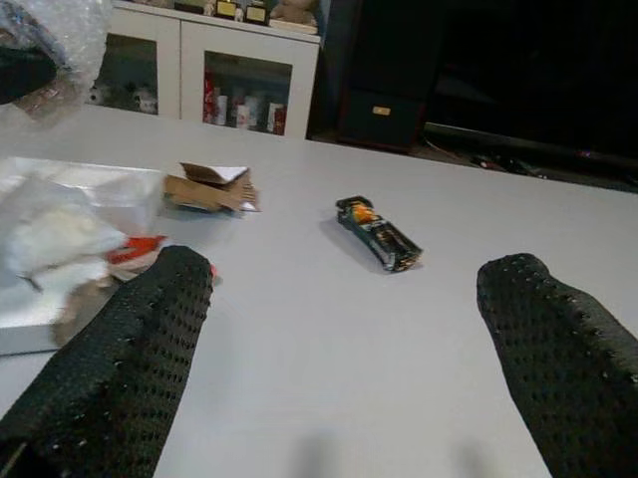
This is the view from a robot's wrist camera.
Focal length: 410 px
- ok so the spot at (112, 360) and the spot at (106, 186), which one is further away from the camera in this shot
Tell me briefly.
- The spot at (106, 186), it's more distant.
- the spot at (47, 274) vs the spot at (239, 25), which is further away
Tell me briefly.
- The spot at (239, 25) is further away.
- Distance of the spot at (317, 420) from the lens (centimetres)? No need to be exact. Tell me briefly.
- It's 22 cm away.
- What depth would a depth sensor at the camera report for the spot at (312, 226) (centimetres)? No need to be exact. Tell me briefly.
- It's 43 cm away.
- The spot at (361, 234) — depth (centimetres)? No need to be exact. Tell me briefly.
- 41 cm or so.
